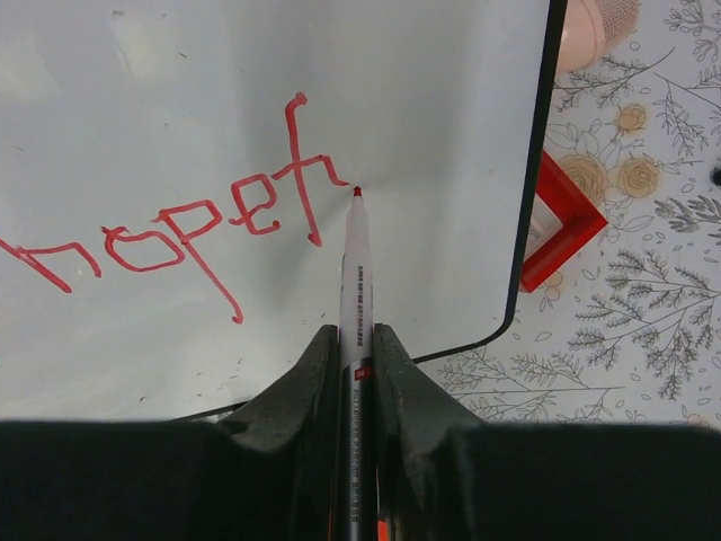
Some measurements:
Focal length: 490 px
point (x=325, y=177) camera depth (meters) = 0.185
point (x=159, y=178) camera depth (meters) = 0.170
point (x=341, y=143) camera depth (meters) = 0.175
